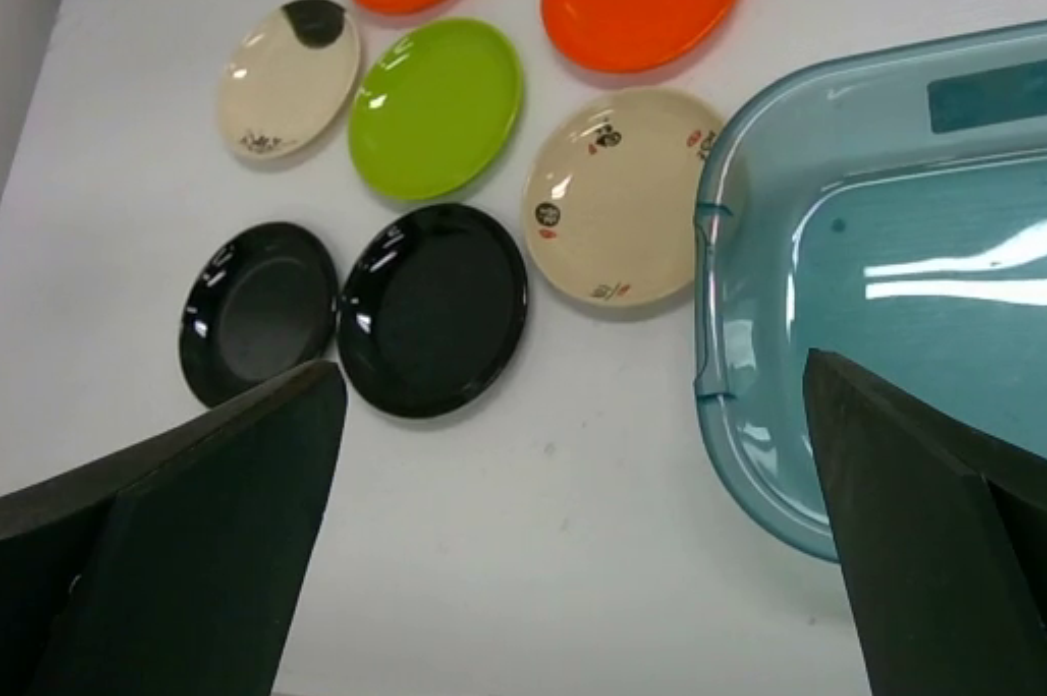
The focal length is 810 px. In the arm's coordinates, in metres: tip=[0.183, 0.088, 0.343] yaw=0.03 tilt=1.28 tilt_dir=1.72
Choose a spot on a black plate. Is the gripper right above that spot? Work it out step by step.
Black plate: at (436, 294)
Going straight down, the gripper lands at: (796, 499)
Error right in the image ≈ -0.240 m
Error up in the image ≈ 0.156 m
Image right, in the arm's axes = (cos(yaw), sin(yaw)) = (cos(0.03), sin(0.03)) = (1.000, 0.030)
Image up, in the arm's axes = (-sin(yaw), cos(yaw)) = (-0.030, 1.000)
Move = error right * image right + error up * image up = -0.240 * (1.000, 0.030) + 0.156 * (-0.030, 1.000) = (-0.245, 0.149) m
New position = tip + move = (0.183, 0.088) + (-0.245, 0.149) = (-0.062, 0.237) m
Distance to move = sqrt((-0.245)^2 + 0.149^2) = 0.287 m
Lined up (within 0.02 m)? 0.287 >= 0.02, so no
